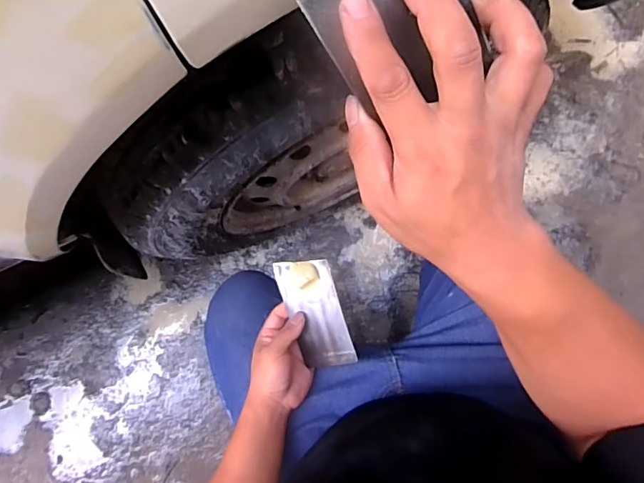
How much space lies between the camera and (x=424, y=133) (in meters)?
0.216

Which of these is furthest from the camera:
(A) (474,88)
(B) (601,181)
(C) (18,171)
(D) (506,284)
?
(B) (601,181)

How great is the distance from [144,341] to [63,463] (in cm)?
30.1

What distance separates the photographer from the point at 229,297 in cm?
65.7

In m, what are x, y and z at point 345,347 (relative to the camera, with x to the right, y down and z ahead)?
(0.028, 0.126, 0.535)

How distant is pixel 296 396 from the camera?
1.768 ft

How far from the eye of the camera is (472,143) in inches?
8.63

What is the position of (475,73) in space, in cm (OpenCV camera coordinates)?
(6.9, -7.5, 20.3)

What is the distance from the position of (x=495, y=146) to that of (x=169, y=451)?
3.107 feet

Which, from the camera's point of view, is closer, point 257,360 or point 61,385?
point 257,360

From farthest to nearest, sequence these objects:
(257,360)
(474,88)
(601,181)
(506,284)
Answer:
(601,181) > (257,360) > (506,284) > (474,88)

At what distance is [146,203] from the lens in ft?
1.472

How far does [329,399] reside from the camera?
56.0cm

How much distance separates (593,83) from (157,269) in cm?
98.4

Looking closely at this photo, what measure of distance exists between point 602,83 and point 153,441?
1.179 metres

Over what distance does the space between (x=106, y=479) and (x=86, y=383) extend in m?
0.202

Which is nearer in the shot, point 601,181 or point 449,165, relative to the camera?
point 449,165

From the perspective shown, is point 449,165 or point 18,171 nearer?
point 449,165

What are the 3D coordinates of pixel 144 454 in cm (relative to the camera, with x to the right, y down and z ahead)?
(-36.7, 44.0, 93.5)

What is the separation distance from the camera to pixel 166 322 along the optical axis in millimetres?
953

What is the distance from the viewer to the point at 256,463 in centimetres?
48.7

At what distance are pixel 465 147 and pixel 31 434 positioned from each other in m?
1.110

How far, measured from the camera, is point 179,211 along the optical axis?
0.461 m
